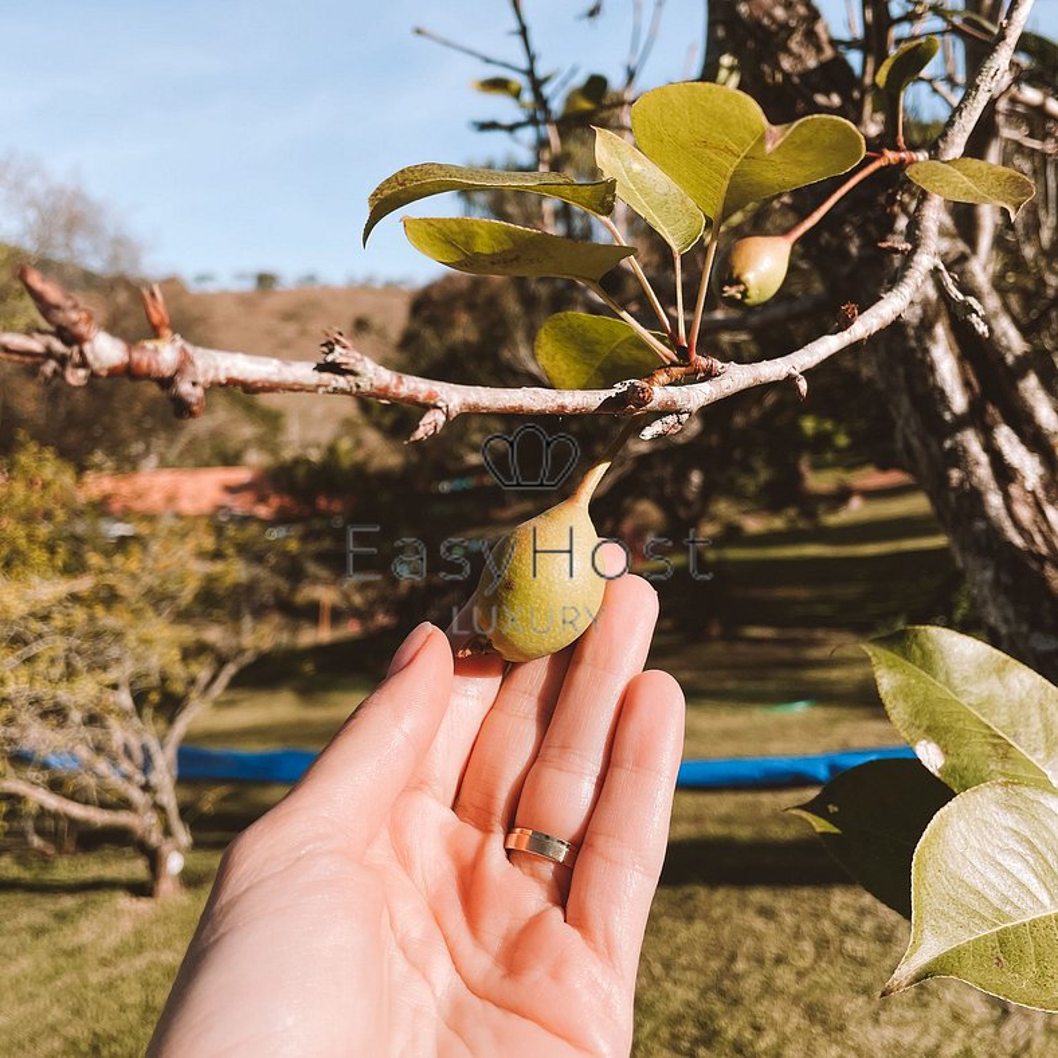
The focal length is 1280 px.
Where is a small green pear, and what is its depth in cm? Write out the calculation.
Location: (543, 580)
Edge pixels: (502, 657), (606, 462)
Apparent size = √((606 − 502)² + (657 − 462)²) = 221 px
Real size ≈ 4.9 cm
Distance from the camera = focal length × real size / apparent size = 1280 × 4.9 / 221 = 28.4 cm
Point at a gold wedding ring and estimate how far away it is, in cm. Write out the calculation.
Location: (541, 846)
Edge pixels: (504, 838), (576, 855)
Apparent size = √((576 − 504)² + (855 − 838)²) = 74 px
Real size ≈ 2.0 cm
Distance from the camera = focal length × real size / apparent size = 1280 × 2.0 / 74 = 34.6 cm
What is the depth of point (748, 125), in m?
0.231
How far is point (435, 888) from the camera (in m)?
0.345
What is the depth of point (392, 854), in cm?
34.4
